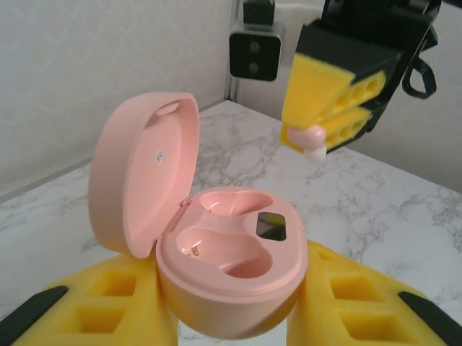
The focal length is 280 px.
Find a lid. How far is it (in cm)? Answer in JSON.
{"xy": [143, 165], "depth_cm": 8.1}
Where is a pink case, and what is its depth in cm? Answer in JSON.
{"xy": [229, 280], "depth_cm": 6.1}
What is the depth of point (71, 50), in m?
0.452
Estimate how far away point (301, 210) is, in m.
0.488
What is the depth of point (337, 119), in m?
0.170
